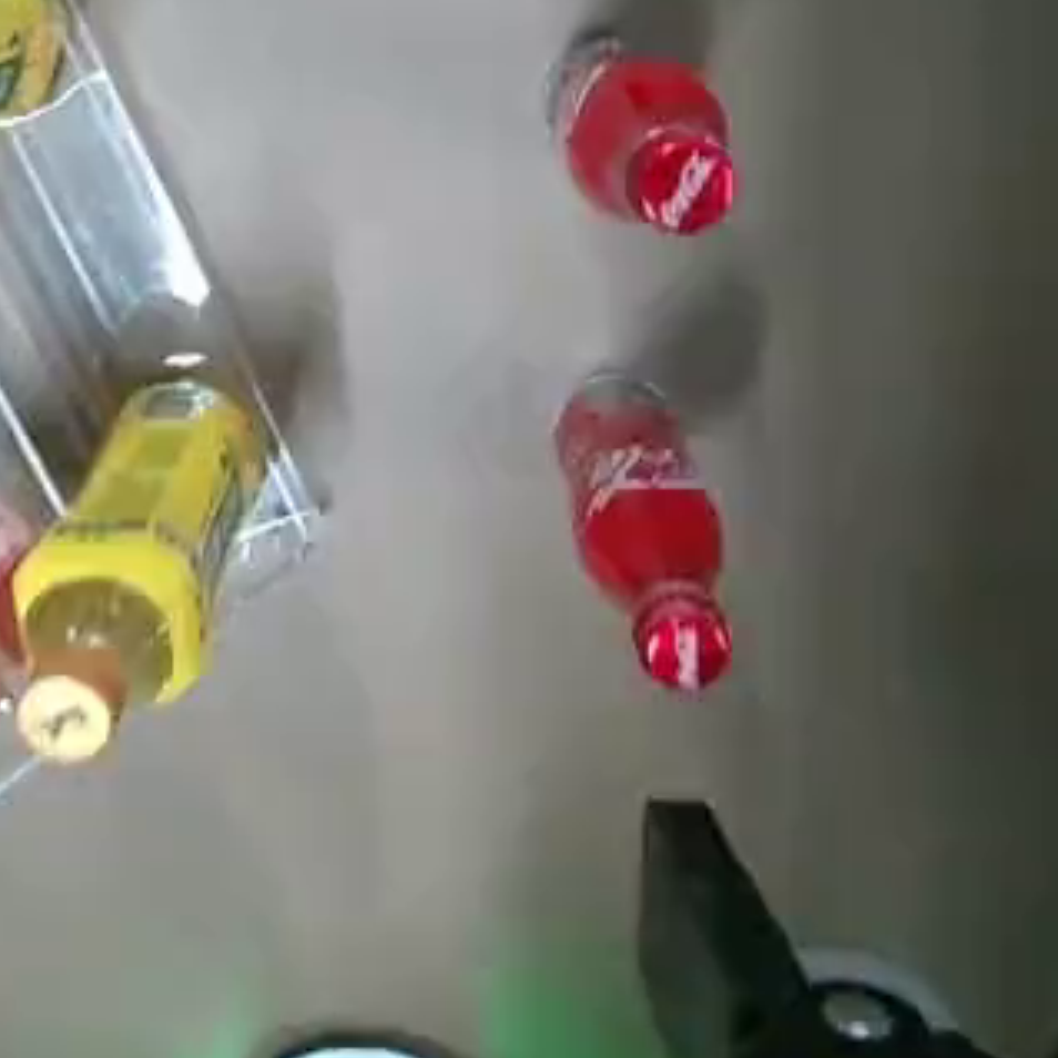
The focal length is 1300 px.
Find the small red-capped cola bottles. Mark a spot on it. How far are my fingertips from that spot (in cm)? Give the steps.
Where the fingertips would meet: pixel (270, 820), depth ≈ 15.6 cm
Small red-capped cola bottles: pixel (640, 504), depth ≈ 45.3 cm
Forward = object depth - fingertip depth = 45.3 - 15.6 = 29.7 cm
Right of the fingertips ≈ 11.4 cm
Down from the fingertips ≈ -1.5 cm
Total distance = √(forward² + right² + down²) = √(29.7² + 11.4² + (-1.5)²) = 31.8 cm
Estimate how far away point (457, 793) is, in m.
0.64
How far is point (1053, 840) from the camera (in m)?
0.62
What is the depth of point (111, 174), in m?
0.55
